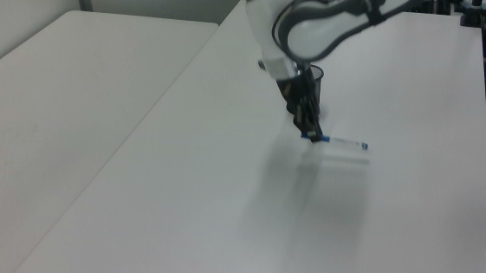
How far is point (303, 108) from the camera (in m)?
1.078
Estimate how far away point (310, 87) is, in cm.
106.7
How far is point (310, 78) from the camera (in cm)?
106.4
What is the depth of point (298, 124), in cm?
107.9
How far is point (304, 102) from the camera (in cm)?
108.5
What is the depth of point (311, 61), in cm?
93.4
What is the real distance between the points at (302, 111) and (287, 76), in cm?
8.6
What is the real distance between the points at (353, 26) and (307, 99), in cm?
25.8
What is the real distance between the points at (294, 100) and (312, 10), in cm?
23.9
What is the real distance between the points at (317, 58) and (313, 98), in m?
0.205
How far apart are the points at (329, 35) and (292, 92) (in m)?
0.203
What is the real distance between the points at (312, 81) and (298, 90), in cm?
3.6
